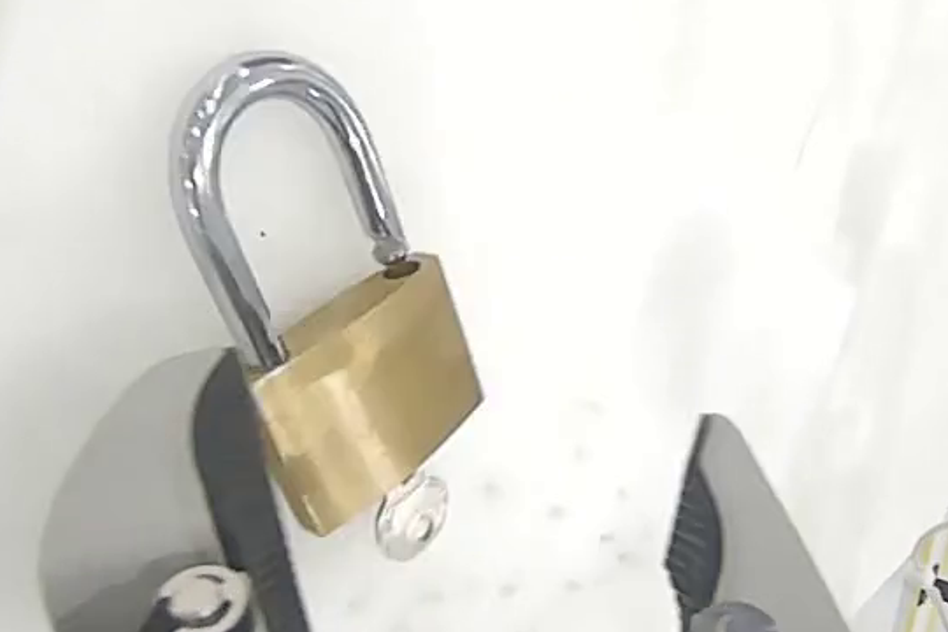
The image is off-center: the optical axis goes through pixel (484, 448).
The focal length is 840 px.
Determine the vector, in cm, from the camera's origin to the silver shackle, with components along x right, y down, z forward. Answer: (-3.8, -5.3, 12.4)
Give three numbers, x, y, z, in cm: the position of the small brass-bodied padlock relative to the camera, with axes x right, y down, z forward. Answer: (-2.2, -0.9, 14.0)
